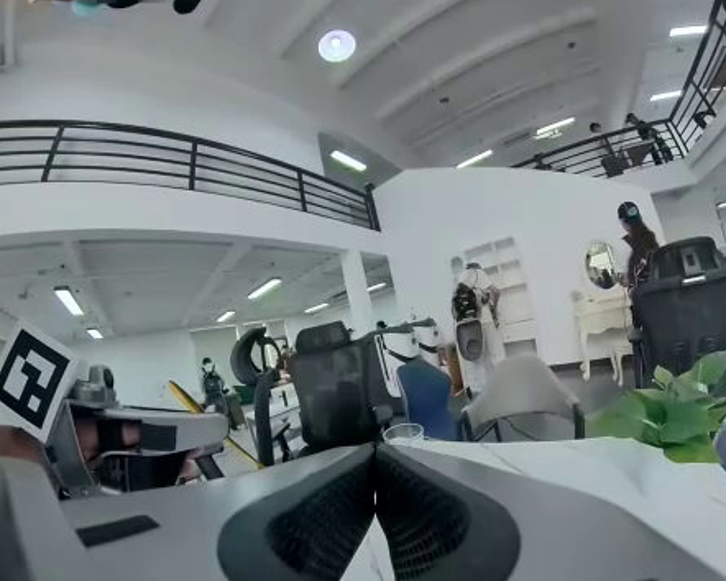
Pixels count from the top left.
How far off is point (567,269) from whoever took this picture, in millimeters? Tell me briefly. Seen from the camera, point (567,269) lies at a depth of 2442mm.
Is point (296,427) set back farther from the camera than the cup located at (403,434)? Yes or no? yes
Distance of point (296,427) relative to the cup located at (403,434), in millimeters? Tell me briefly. As the crow flies, the cup located at (403,434) to point (296,427) is 2545mm.
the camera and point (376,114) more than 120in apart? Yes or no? yes
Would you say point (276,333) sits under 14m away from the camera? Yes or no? yes
